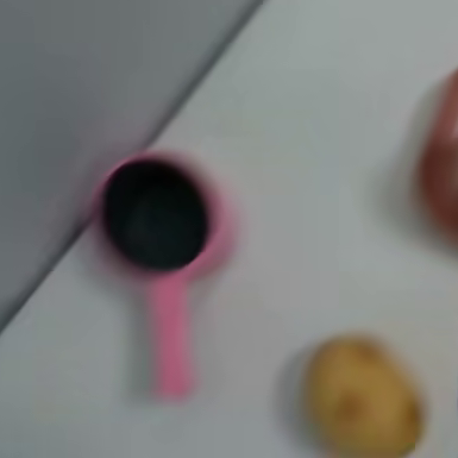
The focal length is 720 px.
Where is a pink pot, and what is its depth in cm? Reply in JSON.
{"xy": [158, 236], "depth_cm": 47.1}
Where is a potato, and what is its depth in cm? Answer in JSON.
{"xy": [362, 396], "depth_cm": 40.0}
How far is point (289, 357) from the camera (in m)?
0.471
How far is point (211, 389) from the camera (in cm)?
48.4
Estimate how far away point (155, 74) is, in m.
0.493
